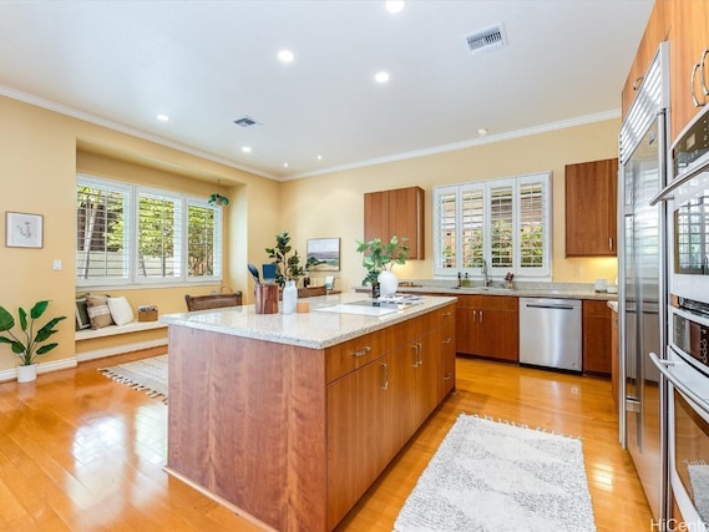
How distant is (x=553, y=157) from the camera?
14.0 feet

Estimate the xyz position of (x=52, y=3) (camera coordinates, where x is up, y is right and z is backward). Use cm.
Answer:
(182, -209, -230)

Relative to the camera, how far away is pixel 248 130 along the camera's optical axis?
14.5ft

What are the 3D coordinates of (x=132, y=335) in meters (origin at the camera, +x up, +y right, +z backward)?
(-0.99, -3.17, -4.74)

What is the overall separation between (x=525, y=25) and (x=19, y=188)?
16.6 ft

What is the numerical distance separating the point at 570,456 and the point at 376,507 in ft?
4.28

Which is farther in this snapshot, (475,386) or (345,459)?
(475,386)

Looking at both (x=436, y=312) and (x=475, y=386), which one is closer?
(x=436, y=312)

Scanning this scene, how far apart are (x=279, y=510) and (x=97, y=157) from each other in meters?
5.18

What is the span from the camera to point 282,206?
6.82 meters

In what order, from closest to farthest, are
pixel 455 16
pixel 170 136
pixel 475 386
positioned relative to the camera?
pixel 455 16
pixel 475 386
pixel 170 136

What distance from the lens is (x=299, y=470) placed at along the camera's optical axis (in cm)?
141

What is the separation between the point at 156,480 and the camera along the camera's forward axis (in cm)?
188

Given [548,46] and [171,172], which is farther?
[171,172]

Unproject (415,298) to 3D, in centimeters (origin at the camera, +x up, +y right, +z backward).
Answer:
(-28, 53, -292)

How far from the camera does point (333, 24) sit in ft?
8.14

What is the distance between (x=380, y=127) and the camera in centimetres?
437

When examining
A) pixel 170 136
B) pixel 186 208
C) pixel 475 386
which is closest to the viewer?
pixel 475 386

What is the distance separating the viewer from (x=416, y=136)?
15.3 feet

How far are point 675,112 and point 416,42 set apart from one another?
2.05 meters

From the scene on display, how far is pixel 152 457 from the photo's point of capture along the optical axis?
2.11 meters

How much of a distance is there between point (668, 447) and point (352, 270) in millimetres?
4899

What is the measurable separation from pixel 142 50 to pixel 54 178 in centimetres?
210
